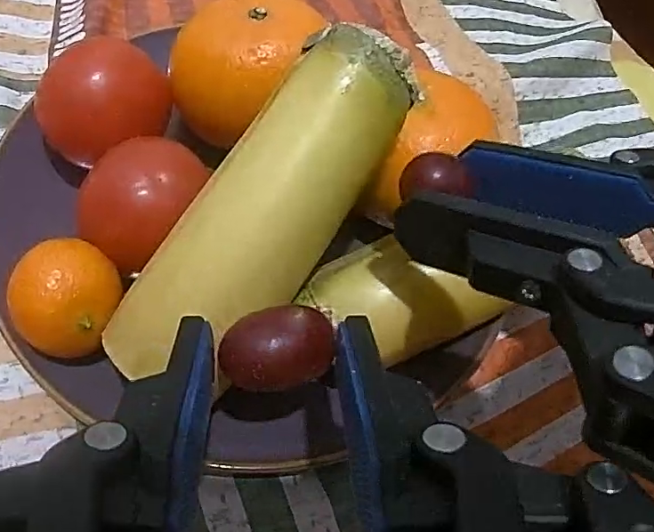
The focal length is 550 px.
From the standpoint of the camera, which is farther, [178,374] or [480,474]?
[178,374]

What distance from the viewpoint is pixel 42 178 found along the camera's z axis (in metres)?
0.17

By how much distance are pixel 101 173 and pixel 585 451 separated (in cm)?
18.4

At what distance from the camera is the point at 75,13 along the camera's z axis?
22.0 cm

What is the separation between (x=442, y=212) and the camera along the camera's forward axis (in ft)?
0.39

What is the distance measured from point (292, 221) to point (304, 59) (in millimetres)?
43

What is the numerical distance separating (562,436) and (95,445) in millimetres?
157

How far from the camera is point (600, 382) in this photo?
0.248ft

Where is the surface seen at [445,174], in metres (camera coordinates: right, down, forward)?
(0.028, -0.021, 0.125)

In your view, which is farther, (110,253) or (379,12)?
(379,12)

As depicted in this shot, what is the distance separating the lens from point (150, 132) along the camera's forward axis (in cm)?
17.5

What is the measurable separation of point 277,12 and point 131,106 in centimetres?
6.3

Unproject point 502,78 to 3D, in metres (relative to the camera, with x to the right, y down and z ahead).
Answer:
(0.089, -0.090, 0.251)

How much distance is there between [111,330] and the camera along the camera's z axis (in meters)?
0.13

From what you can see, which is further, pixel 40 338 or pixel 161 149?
pixel 161 149

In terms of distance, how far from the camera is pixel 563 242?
103mm

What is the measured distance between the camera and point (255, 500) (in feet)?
0.48
